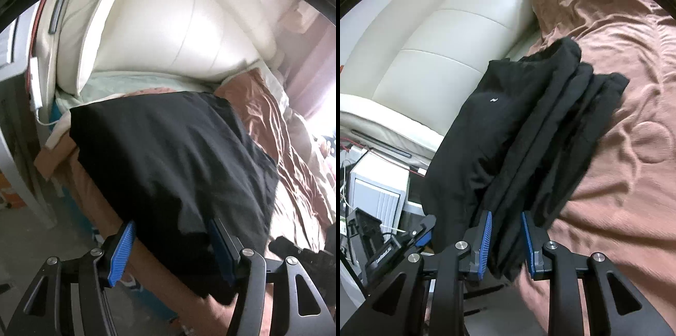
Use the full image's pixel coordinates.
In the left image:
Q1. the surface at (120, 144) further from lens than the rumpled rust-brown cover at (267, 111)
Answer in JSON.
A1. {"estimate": false}

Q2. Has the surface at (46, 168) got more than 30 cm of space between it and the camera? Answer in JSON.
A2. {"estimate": false}

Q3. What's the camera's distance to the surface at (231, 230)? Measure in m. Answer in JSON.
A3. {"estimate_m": 0.120}

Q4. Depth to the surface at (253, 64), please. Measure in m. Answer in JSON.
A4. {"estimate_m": 0.745}

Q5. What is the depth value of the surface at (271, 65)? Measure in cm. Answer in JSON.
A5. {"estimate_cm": 97.6}

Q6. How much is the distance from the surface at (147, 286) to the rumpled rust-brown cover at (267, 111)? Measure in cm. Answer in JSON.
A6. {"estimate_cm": 80.1}

